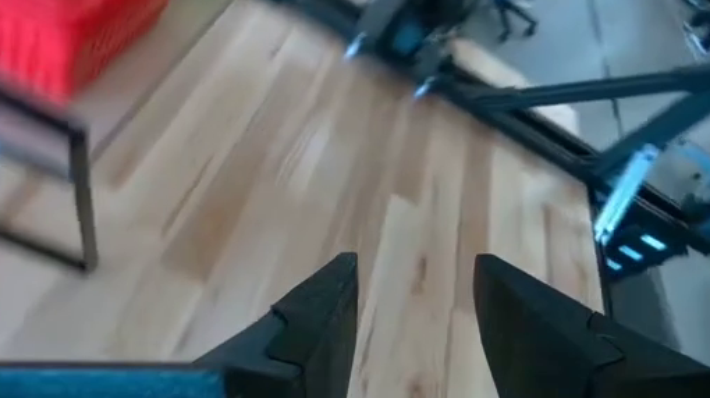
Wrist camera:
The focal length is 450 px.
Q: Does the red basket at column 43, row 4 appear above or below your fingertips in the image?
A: above
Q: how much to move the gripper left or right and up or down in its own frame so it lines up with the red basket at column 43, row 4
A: left: 13.5cm, then up: 6.6cm
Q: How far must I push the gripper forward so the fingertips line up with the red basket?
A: 8.1cm
